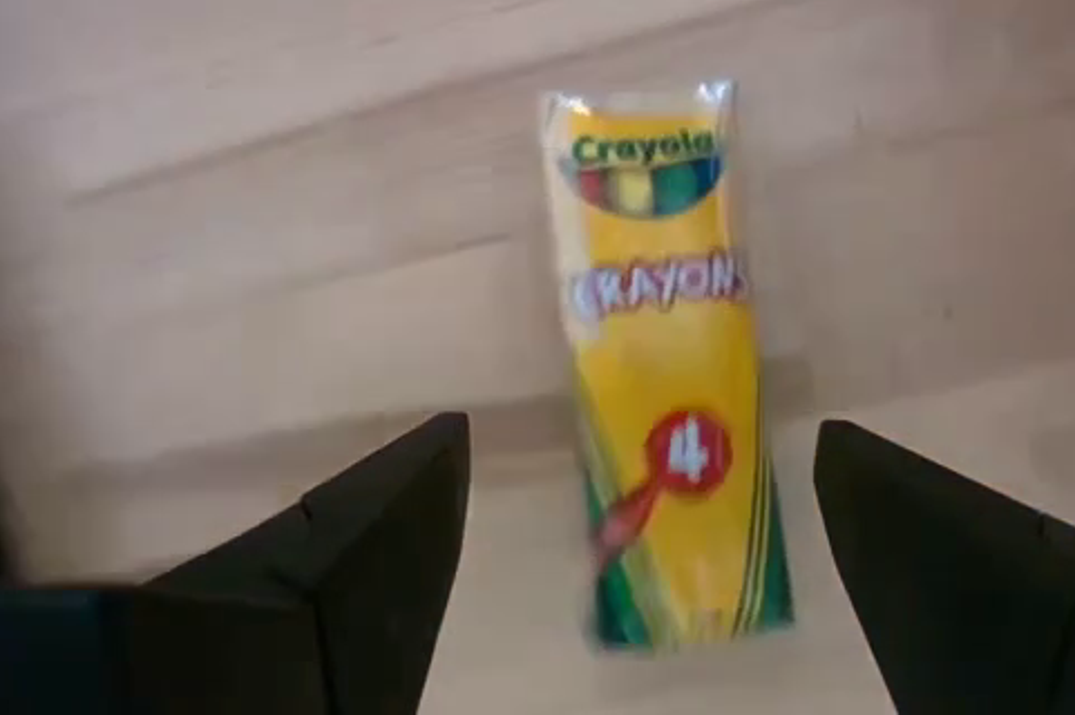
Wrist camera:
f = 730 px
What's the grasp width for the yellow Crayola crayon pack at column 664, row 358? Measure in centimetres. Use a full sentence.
The true width of the yellow Crayola crayon pack at column 664, row 358 is 3.2 cm.

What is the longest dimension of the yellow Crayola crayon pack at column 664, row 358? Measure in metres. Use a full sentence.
At its longest, the yellow Crayola crayon pack at column 664, row 358 measures roughly 0.096 m.

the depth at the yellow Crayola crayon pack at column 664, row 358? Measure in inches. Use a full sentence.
The yellow Crayola crayon pack at column 664, row 358 appears at a camera distance of 4.8 in.

